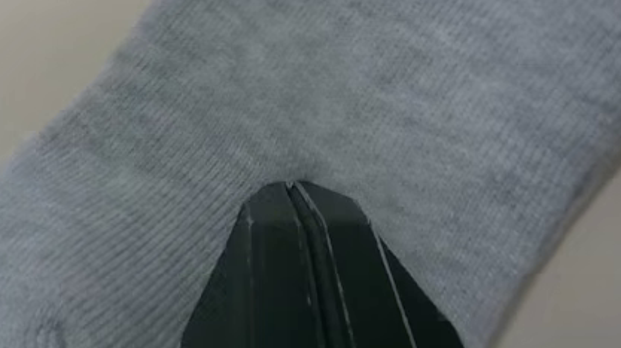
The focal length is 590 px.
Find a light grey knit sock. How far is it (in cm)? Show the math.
Location: (432, 12)
Edge pixels: (148, 12), (514, 293)
Apparent size = sqrt((514 - 148)^2 + (293 - 12)^2) = 461 px
Real size ≈ 7.0 cm
Depth = focal length * real size / apparent size = 590 * 7.0 / 461 = 9.0 cm
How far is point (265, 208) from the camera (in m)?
0.076
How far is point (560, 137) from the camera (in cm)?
7.8
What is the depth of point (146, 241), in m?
0.089
